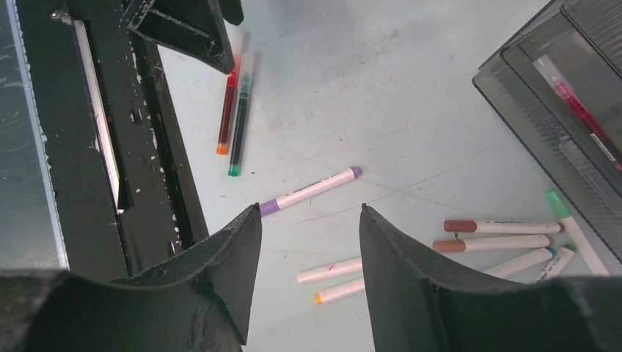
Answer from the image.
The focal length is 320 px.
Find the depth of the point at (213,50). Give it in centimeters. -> 25.3 centimeters
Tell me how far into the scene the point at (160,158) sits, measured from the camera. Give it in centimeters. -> 34.7 centimeters
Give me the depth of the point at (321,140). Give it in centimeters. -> 35.0 centimeters
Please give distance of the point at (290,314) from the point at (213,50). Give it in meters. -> 0.261 meters
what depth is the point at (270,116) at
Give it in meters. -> 0.354 meters
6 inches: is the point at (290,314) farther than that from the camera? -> Yes
